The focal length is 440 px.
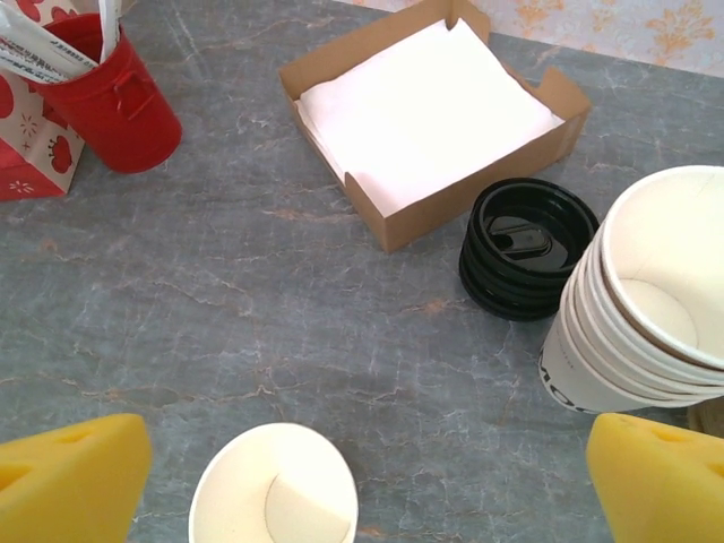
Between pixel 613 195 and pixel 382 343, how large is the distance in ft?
0.81

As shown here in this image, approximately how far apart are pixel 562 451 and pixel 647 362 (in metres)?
0.16

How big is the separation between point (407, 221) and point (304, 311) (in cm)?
11.4

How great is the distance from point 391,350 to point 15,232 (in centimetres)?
40.0

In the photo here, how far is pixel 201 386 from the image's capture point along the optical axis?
1.152 feet

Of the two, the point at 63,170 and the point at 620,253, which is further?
the point at 63,170

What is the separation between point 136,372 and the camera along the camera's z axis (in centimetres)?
36.2

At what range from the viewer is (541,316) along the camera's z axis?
0.32m

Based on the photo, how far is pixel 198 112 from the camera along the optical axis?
19.46 inches

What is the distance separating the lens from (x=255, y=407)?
339mm

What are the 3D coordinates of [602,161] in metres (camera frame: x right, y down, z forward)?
(0.220, -0.099, 0.410)

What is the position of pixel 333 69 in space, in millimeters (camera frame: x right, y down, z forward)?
(-35, -206, 458)

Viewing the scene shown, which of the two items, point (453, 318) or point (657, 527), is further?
point (453, 318)

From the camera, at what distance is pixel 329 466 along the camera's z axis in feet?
0.80

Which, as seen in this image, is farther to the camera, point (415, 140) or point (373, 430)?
point (415, 140)

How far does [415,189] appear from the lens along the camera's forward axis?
38.6cm

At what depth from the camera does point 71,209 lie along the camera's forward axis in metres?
0.45
